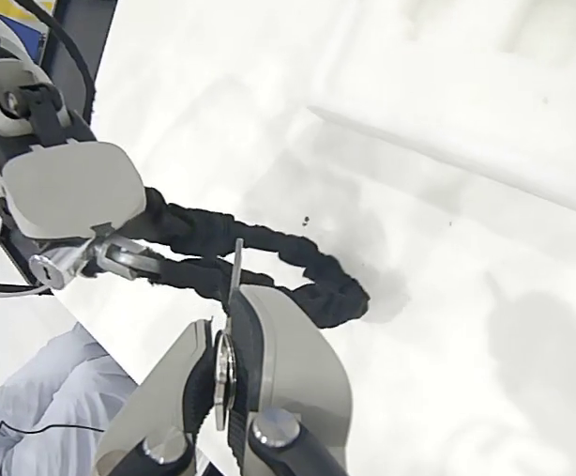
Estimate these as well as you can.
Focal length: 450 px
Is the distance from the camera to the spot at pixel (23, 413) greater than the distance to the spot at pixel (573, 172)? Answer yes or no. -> Yes
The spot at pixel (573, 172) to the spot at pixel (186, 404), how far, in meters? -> Estimated: 0.304 meters.
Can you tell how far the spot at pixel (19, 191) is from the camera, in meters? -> Roughly 0.179 meters.
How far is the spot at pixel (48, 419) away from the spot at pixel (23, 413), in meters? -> It comes to 0.090 meters.
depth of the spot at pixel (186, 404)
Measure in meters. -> 0.094 meters from the camera.
